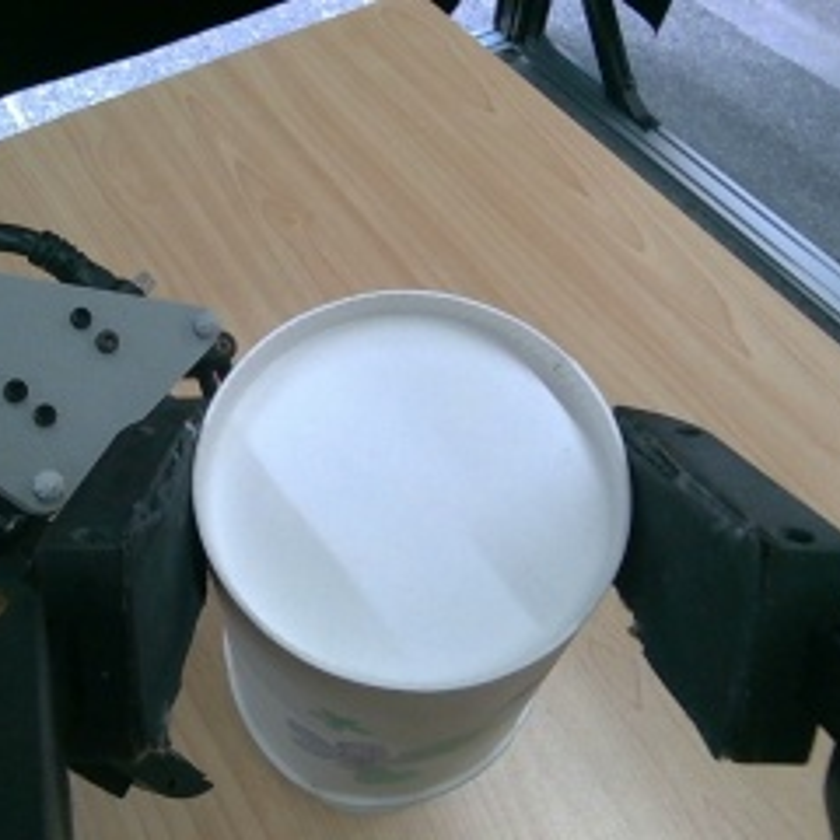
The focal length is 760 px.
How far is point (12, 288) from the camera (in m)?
0.157
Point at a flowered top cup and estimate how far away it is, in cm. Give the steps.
Location: (411, 509)
Endpoints: (219, 581), (628, 504)
Span in pixels = √((628 − 219)² + (581 − 504)²) = 416 px
Real span ≈ 4.8 cm
Distance = focal length × real span / span in pixels = 760 × 4.8 / 416 = 8.8 cm
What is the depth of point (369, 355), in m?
0.099
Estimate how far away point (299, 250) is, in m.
0.437
